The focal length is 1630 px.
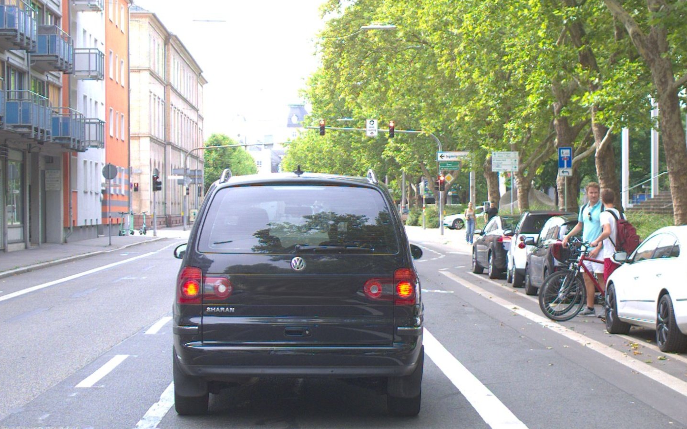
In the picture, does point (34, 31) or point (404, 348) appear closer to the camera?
point (404, 348)

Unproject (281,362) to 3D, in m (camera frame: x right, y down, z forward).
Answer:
(-0.40, 0.94, 10.36)

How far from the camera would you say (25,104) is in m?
47.5

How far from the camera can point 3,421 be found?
11.3 m

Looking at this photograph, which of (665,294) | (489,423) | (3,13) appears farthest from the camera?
(3,13)

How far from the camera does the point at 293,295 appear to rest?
10.6m

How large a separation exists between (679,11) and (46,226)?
2784cm

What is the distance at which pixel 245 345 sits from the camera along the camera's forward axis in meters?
10.5

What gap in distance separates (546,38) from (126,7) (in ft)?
114

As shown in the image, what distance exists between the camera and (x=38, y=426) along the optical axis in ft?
36.2

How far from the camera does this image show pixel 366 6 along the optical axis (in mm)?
70549

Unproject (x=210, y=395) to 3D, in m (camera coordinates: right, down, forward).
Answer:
(-0.88, 1.20, 10.89)

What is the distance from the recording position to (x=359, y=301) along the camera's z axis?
34.6 ft

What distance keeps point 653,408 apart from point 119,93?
65129 mm

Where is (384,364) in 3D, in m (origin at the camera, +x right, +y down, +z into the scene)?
(0.26, 0.96, 10.53)

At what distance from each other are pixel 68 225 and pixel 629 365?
4864 centimetres

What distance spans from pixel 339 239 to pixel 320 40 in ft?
199

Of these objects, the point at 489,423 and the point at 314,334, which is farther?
the point at 489,423

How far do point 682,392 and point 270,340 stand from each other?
4.91 metres

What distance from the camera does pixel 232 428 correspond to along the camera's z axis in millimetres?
11100

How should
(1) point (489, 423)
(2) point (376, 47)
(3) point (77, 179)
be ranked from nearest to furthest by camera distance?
(1) point (489, 423)
(3) point (77, 179)
(2) point (376, 47)

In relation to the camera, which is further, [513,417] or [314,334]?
[513,417]

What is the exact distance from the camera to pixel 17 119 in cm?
4293
